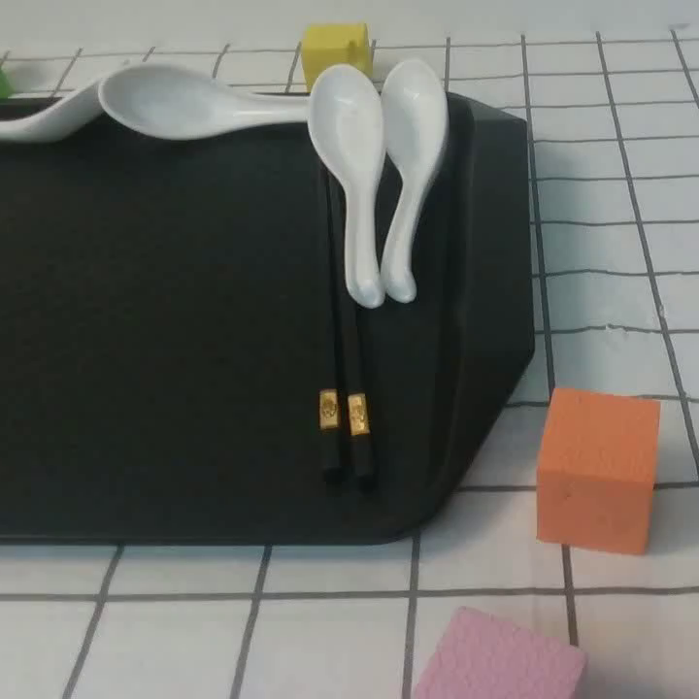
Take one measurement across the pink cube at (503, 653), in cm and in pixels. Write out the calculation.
Actual size ≈ 3.8 cm
Opposite edges: (433, 653), (585, 653)
Size in pixels = 585 - 433 = 152 px
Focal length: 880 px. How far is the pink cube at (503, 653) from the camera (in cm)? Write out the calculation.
Distance from the camera = focal length × actual size / size in pixels = 880 × 3.8 / 152 = 22.0 cm
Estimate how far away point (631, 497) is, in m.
0.260
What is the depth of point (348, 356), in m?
0.351
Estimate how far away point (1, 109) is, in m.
0.512
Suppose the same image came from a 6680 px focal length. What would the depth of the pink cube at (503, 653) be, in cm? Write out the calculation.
Distance from the camera = focal length × actual size / size in pixels = 6680 × 3.8 / 152 = 167.0 cm
